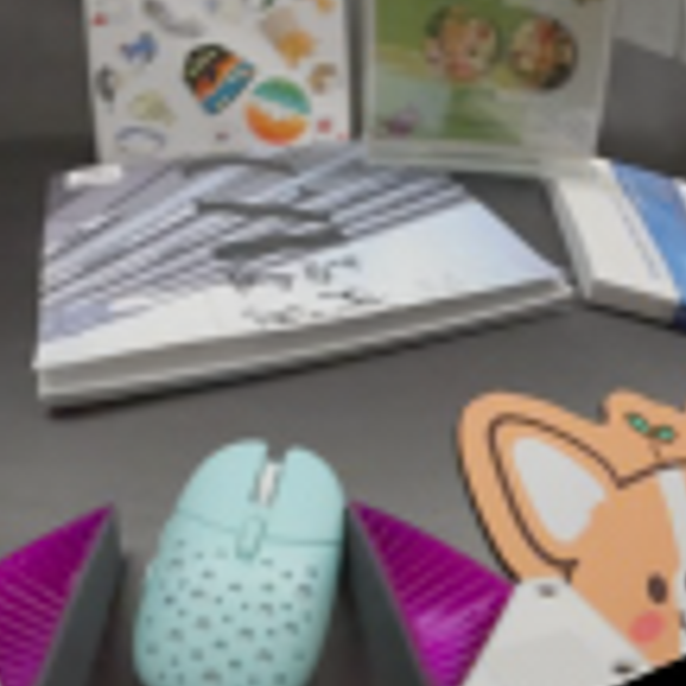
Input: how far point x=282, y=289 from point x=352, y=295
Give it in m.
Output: 0.037 metres
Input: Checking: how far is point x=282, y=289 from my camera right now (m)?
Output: 0.293 metres
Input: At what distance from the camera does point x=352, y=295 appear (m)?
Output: 0.294 metres
